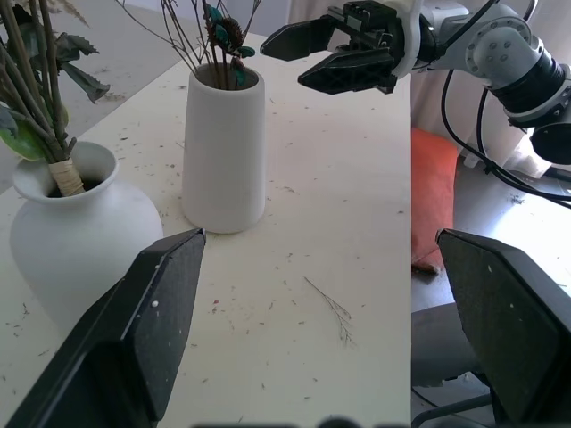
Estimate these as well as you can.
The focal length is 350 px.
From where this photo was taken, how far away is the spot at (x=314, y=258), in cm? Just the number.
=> 32.8
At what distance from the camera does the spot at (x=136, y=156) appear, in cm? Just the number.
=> 39.4
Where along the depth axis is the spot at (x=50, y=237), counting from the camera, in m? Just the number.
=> 0.167
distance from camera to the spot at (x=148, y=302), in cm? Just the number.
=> 6.5
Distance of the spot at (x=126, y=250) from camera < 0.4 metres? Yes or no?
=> yes
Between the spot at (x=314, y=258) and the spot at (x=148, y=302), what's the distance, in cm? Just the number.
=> 26.9
